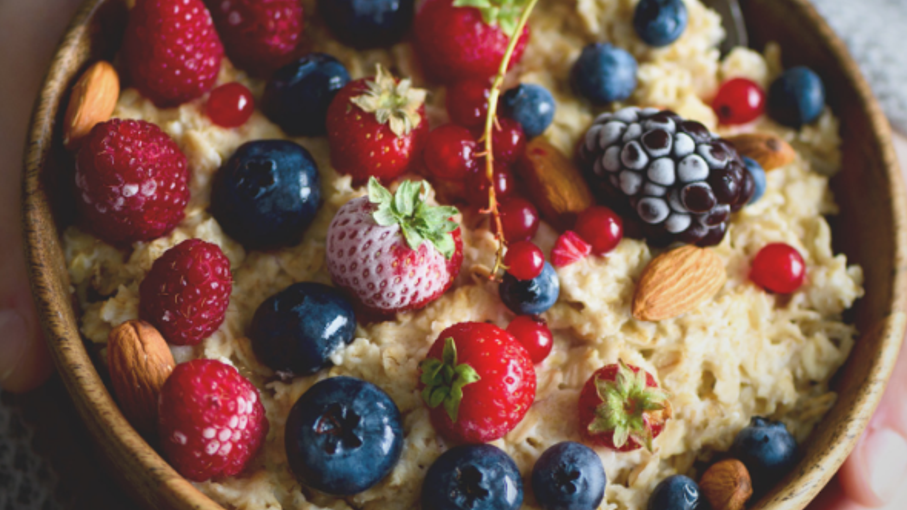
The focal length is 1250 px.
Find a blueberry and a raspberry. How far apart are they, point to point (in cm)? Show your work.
Blueberry: pixel (343, 437), depth ≈ 18.8 cm
Raspberry: pixel (171, 43), depth ≈ 20.8 cm
Offset across the image ≈ 7.0 cm
Depth offset = 20.8 - 18.8 = 2.0 cm
Straight-line distance = √(offset across the image² + depth offset²) = √(7.0² + 2.0²) = 7.3 cm
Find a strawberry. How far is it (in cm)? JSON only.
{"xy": [394, 248], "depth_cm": 19.7}
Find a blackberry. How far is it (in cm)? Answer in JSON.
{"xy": [664, 175], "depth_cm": 20.9}
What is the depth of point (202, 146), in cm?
21.2
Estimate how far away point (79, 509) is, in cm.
22.9
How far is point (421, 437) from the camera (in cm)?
20.0
